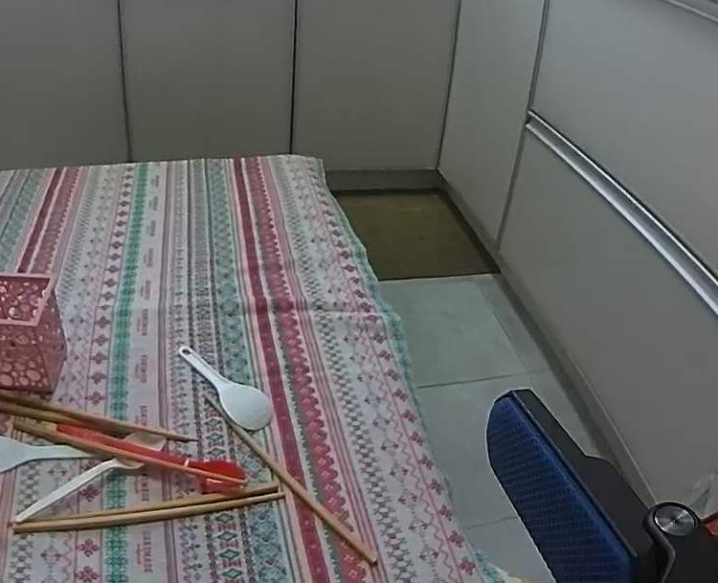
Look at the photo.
Q: Which lies at the greater depth: the point at <40, 468> or the point at <169, 337>?
a) the point at <169, 337> b) the point at <40, 468>
A: a)
Q: Does the point at <250, 501> lie beyond 20 cm of the camera?
a) Yes b) No
A: a)
Q: Which is at a greater distance from the camera, the point at <708, 487> or the point at <477, 253>?
a) the point at <477, 253> b) the point at <708, 487>
A: a)
Q: What's the range from the camera to the point at <471, 67>?
a) 132.0 cm b) 78.4 cm c) 221.9 cm
A: a)
